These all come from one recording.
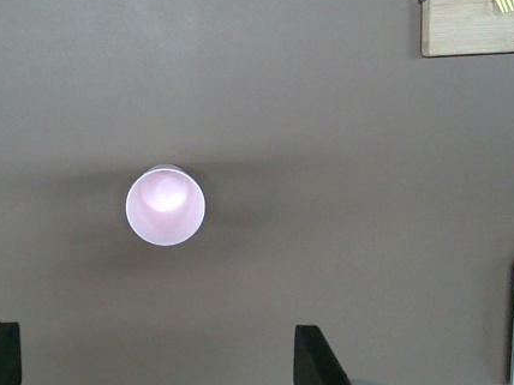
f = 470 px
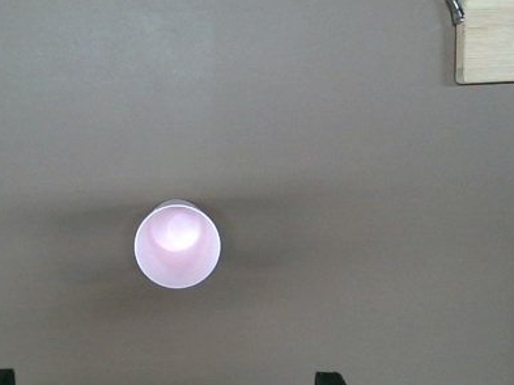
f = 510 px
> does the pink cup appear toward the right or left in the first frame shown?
left
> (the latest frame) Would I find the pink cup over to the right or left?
left
